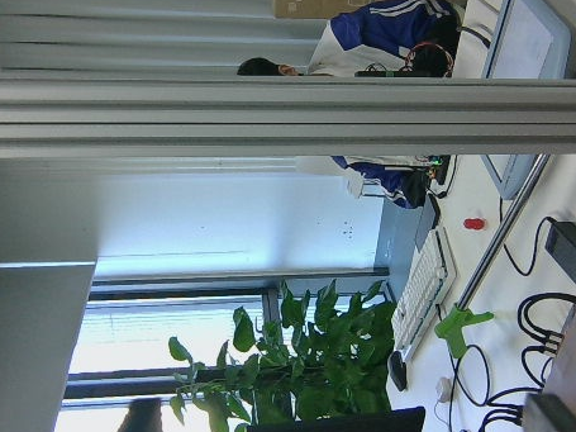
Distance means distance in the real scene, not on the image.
1. What's the straight distance from the spot at pixel x=344, y=425 over to the spot at pixel x=484, y=321? Answer in a sentence.
A string stretched from the spot at pixel x=344, y=425 to the spot at pixel x=484, y=321 would measure 307mm.
2. Give me the depth of the spot at pixel x=344, y=425. Answer in a sentence.
Measured from the camera, the spot at pixel x=344, y=425 is 1017mm away.
3. How much depth separates the spot at pixel x=484, y=321 from the spot at pixel x=382, y=6? Answer in a sentence.
Seen from the camera, the spot at pixel x=382, y=6 lies further off than the spot at pixel x=484, y=321 by about 467mm.
4. At what distance from the camera does the spot at pixel x=525, y=345 appear? Answer in a sentence.
The spot at pixel x=525, y=345 has a depth from the camera of 942mm.
